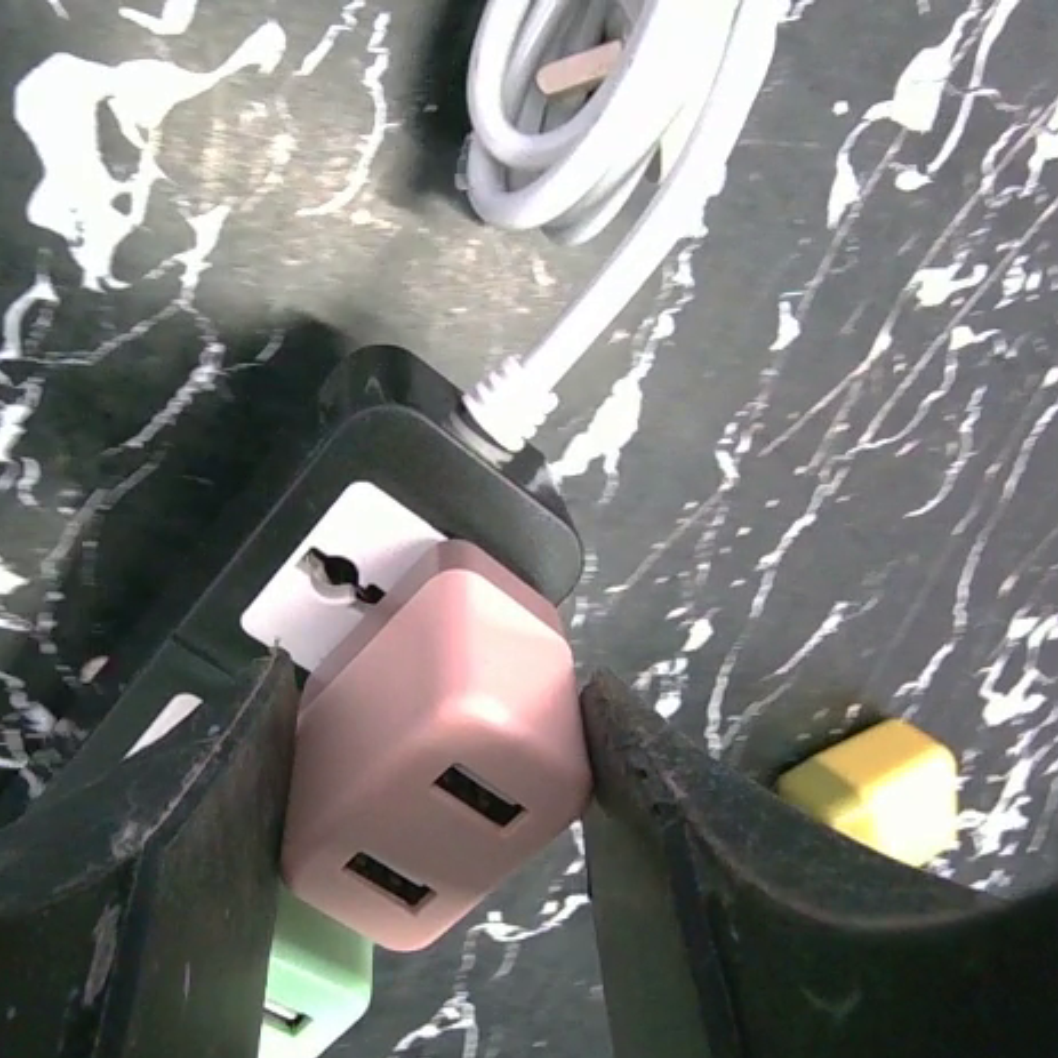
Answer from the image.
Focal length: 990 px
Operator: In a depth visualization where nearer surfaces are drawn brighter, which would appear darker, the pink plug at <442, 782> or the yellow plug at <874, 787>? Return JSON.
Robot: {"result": "the yellow plug"}
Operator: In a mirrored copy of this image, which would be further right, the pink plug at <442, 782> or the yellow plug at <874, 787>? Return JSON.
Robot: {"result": "the pink plug"}
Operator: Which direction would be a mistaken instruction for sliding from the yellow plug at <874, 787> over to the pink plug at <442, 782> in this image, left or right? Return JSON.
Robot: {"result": "right"}
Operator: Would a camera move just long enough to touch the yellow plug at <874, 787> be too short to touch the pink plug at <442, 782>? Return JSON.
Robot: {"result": "no"}
